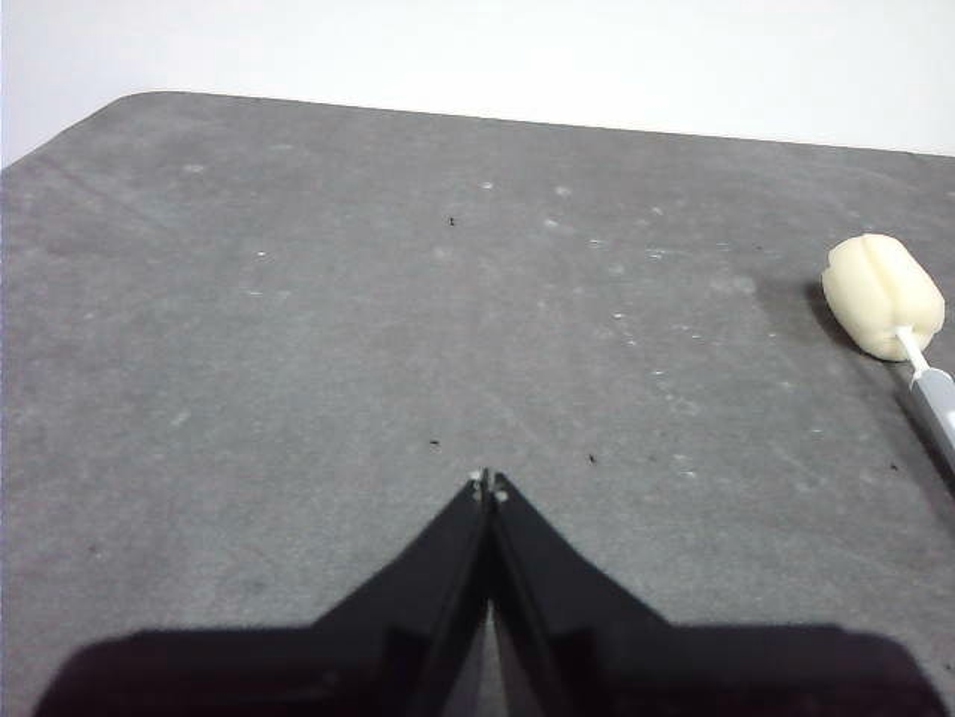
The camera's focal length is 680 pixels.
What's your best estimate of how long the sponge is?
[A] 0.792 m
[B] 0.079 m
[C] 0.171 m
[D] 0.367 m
B
